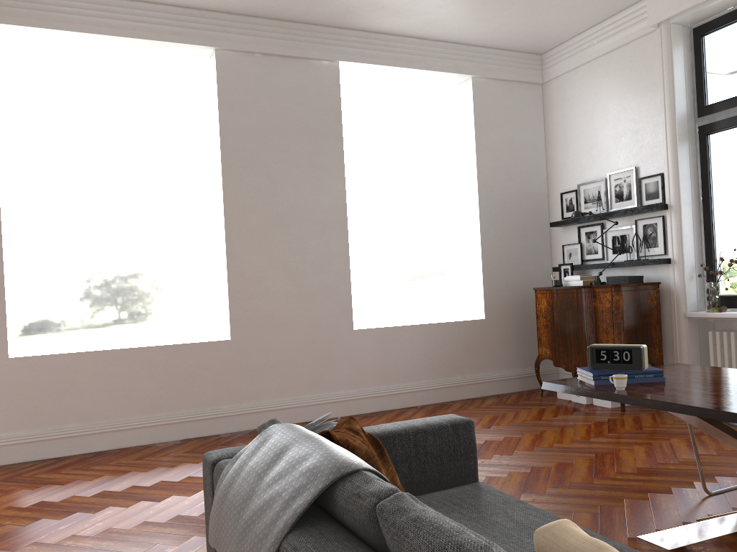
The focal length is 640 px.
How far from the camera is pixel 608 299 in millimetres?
6076

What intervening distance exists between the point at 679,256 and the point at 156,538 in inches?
202

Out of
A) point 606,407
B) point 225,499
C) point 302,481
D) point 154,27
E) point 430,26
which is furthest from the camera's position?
point 430,26

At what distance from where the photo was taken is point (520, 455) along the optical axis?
15.4 feet

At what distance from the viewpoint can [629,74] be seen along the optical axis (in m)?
6.52

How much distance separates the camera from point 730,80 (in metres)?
5.84

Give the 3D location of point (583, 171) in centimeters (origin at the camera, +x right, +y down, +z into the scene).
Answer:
(241, -133, 717)

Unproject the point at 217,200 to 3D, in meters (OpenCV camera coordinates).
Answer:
(-1.49, -0.89, 6.29)

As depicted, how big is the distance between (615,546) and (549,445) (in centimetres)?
290

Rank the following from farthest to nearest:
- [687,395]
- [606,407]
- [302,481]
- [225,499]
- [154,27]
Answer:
[606,407]
[154,27]
[687,395]
[225,499]
[302,481]

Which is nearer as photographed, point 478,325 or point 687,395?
point 687,395

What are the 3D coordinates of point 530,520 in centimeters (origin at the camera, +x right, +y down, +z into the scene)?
(60, 86, 237)

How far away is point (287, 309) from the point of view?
631 centimetres

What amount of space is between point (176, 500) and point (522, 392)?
449cm

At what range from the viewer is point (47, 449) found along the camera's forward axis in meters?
5.39

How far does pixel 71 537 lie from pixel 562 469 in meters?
3.05

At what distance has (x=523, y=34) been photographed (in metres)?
7.00

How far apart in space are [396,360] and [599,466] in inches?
111

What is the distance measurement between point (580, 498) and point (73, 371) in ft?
13.8

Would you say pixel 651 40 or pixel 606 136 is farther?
pixel 606 136

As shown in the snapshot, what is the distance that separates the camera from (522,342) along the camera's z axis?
7505 millimetres

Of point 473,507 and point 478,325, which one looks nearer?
point 473,507

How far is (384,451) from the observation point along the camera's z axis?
105 inches
